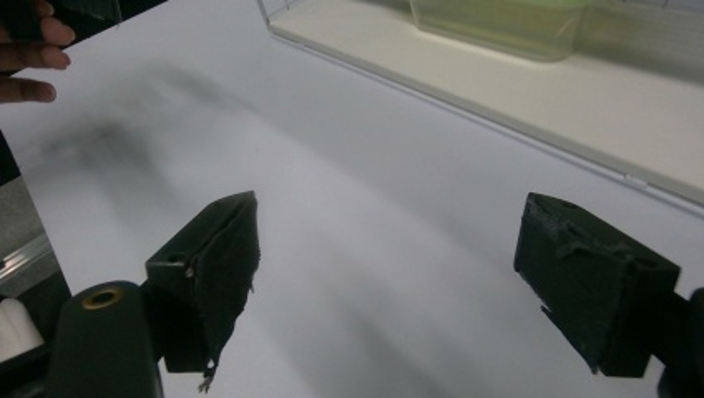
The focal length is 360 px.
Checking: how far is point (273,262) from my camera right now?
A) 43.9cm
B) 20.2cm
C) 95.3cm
B
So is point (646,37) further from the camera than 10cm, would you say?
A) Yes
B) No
A
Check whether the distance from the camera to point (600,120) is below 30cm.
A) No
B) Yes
B
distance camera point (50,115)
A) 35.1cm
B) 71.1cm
A
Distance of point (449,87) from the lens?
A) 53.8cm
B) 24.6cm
B
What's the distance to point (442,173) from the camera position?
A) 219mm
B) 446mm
A
